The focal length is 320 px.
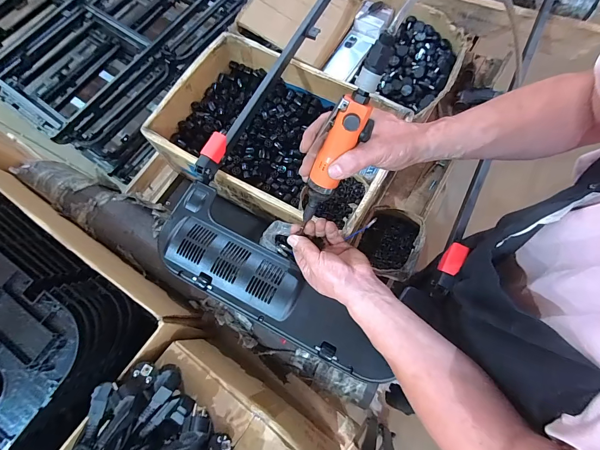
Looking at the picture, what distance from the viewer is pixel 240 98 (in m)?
0.841

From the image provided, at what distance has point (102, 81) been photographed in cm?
184.8

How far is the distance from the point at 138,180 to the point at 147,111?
3.265 ft

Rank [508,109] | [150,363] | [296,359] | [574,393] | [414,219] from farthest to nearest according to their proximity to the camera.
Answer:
[414,219], [296,359], [150,363], [508,109], [574,393]

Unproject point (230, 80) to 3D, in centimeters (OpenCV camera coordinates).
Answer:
(-18.9, -39.3, 86.9)

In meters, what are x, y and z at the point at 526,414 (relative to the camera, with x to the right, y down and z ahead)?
(0.256, 0.215, 0.362)

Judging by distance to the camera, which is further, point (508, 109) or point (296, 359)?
point (296, 359)

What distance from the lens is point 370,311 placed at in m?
0.434

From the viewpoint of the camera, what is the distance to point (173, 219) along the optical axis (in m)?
0.582

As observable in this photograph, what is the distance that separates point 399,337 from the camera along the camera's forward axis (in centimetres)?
41.4

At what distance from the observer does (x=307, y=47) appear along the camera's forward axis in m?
0.859

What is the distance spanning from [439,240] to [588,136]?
1.219 m

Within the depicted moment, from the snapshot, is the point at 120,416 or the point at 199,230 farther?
the point at 199,230

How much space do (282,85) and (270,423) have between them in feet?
2.483

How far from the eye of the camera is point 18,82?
55.61 inches

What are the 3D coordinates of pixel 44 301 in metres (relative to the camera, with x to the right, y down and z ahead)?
(-0.376, 0.112, 0.471)

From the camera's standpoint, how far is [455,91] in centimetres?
92.3

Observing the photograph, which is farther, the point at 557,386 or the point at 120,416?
the point at 120,416

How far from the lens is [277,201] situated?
0.657 m

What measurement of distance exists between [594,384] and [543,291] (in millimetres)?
95

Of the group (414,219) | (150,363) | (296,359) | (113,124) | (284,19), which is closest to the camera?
(150,363)

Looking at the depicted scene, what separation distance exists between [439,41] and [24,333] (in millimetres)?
1089

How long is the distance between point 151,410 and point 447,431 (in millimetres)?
369
